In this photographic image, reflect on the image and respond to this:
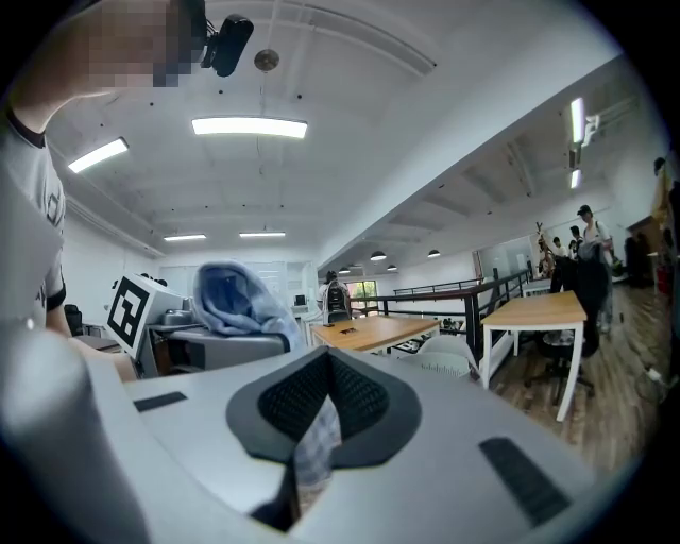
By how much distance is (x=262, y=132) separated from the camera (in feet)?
4.114

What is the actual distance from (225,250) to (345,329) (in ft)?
15.731

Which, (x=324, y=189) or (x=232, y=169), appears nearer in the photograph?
(x=232, y=169)

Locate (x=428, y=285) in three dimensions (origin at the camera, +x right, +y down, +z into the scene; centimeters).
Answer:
(450.3, 66.5, 702.1)

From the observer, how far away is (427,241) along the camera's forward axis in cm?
682.0

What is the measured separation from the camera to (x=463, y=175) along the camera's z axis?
306.9cm

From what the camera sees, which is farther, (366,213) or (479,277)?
(479,277)

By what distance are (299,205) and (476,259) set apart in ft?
22.734

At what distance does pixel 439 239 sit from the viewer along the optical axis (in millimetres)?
6301

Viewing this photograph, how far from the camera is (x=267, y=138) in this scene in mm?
2090

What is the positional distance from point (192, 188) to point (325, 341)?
13.744 ft

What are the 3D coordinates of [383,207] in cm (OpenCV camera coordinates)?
(68.8, -90.2, 213.6)

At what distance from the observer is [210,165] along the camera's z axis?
2.281 metres

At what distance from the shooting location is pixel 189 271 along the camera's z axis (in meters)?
3.878

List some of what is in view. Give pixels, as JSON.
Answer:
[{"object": "cloth", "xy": [239, 298]}]

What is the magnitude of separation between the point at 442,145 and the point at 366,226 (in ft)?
5.232

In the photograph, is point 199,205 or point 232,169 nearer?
point 232,169

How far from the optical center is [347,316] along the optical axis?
205.1 centimetres
